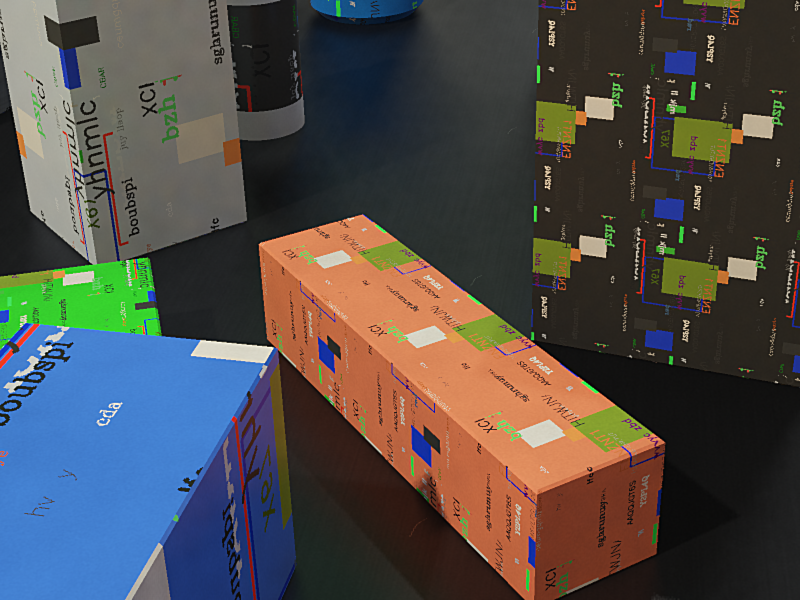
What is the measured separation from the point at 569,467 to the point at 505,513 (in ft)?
0.077

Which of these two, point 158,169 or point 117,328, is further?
point 158,169

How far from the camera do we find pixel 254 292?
0.533 metres

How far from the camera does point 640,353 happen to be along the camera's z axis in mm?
480

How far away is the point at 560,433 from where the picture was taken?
0.374 metres

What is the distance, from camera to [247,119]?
26.08 inches

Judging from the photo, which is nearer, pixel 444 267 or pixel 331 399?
pixel 331 399

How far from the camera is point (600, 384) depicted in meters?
0.469

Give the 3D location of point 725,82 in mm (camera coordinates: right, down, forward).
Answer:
(101, -68, 422)

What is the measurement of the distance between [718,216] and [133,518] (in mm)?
234

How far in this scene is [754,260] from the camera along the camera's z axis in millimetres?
447

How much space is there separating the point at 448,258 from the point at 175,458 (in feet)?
0.845

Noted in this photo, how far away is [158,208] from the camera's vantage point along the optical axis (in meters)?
0.559

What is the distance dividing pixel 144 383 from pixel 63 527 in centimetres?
5.7

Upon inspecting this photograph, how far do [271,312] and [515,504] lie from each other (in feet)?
0.509

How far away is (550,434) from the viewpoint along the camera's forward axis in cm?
37.4

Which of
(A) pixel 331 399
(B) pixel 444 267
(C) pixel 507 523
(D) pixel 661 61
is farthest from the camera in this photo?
(B) pixel 444 267

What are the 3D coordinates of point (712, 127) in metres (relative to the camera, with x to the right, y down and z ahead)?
(0.099, -0.055, 0.431)

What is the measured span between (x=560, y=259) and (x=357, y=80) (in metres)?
0.293

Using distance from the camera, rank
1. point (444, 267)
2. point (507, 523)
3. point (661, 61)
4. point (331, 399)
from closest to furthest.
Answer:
point (507, 523), point (661, 61), point (331, 399), point (444, 267)

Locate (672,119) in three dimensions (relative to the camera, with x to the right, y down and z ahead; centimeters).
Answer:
(8.7, -5.8, 43.4)

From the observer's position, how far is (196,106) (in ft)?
1.807
